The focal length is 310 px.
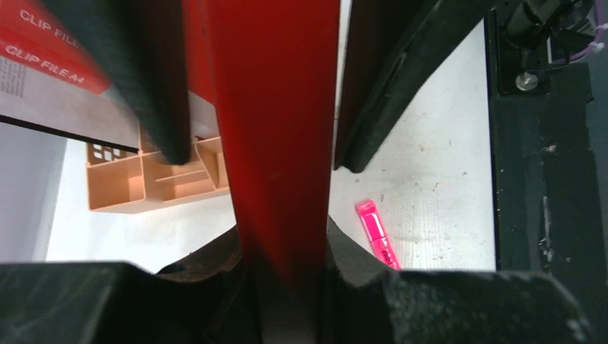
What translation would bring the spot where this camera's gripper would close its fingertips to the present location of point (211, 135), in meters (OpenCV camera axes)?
(-0.121, -0.074, 0.282)

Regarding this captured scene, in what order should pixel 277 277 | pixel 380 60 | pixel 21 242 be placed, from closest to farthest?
pixel 380 60, pixel 277 277, pixel 21 242

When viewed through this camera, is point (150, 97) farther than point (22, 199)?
No

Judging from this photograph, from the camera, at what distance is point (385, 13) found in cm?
6.1

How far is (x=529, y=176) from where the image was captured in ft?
1.453

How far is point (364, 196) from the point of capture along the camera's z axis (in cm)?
46.8

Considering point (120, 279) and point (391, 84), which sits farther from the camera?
point (391, 84)

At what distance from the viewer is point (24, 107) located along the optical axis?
14.04 inches

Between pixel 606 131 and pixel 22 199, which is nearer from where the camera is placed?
pixel 606 131

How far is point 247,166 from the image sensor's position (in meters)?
0.063

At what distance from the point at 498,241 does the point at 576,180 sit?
0.141 m

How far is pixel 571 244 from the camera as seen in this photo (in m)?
0.421

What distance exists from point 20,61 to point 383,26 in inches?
11.45

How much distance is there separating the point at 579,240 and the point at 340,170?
13.46 inches

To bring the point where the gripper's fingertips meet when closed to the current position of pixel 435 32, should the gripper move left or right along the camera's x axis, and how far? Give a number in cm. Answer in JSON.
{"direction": "right", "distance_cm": 3.0}

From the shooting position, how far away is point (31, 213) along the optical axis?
524 millimetres

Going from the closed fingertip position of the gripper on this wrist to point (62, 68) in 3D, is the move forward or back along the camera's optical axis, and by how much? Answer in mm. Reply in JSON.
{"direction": "forward", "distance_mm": 102}

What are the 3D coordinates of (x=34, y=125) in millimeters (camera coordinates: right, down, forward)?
(-318, -60, 363)

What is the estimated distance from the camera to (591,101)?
45.0cm

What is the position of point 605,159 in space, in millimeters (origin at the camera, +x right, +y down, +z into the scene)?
(430, -23, 435)

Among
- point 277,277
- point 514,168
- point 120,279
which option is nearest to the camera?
point 120,279

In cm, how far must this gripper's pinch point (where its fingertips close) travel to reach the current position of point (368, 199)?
33.4

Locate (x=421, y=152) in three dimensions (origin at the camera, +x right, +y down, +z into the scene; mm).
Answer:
(180, -36, 469)

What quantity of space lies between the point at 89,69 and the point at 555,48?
0.612 m

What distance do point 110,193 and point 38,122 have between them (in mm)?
135

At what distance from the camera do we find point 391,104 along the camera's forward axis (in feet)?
0.239

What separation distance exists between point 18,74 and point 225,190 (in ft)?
0.915
